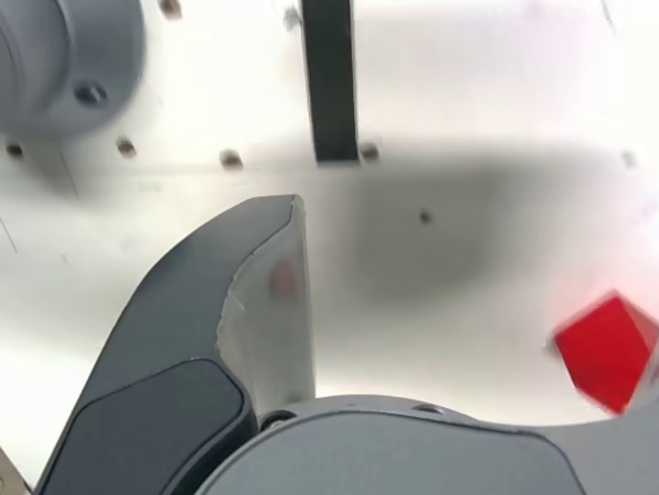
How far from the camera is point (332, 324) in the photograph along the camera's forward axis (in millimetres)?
289

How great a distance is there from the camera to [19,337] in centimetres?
31.4

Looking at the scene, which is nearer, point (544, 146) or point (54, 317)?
point (544, 146)

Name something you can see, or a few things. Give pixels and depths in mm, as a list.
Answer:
- red cube [607,350]: 257 mm
- black strip [326,47]: 200 mm

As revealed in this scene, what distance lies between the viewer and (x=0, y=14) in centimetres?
14.5

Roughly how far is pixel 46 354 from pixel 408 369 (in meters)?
0.239

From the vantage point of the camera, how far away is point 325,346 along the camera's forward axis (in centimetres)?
30.0

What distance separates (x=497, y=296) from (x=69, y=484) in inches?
9.56

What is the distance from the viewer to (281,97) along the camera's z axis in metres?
0.213

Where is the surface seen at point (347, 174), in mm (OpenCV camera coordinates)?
(8, -34, 232)

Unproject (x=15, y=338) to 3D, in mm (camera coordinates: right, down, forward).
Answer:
(-208, 61, 315)

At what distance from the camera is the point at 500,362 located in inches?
11.77

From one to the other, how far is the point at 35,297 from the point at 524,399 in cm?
30.8

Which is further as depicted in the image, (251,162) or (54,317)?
(54,317)

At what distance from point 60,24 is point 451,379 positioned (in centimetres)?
27.3

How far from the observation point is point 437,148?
22.3cm

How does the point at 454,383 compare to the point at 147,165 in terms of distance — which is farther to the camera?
the point at 454,383

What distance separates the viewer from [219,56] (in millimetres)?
204
